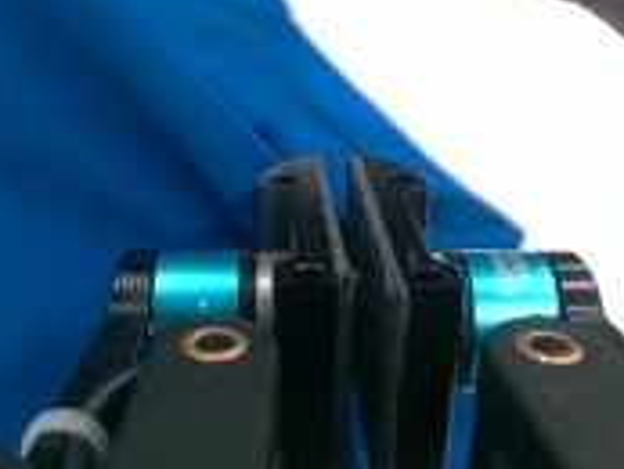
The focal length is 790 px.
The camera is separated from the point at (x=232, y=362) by 0.072 m.
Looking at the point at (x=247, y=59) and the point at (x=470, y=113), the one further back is the point at (x=470, y=113).
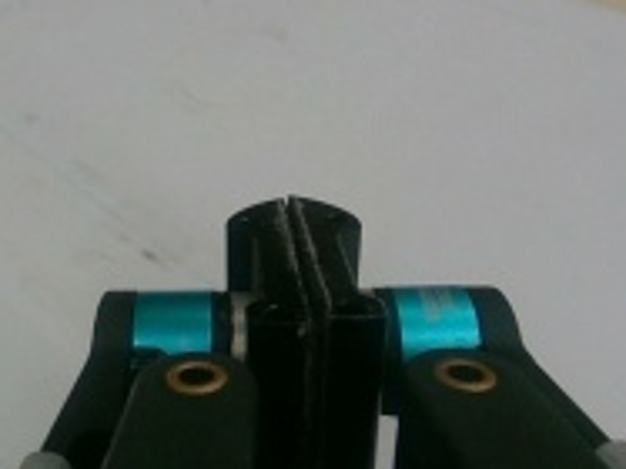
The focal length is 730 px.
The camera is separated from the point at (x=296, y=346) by 0.089 m.
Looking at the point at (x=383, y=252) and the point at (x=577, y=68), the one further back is the point at (x=577, y=68).
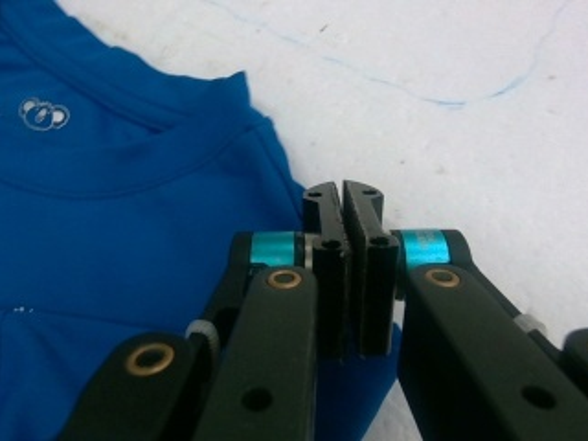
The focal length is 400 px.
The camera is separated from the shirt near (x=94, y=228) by 0.116 m.
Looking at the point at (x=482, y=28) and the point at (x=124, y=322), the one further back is the point at (x=482, y=28).
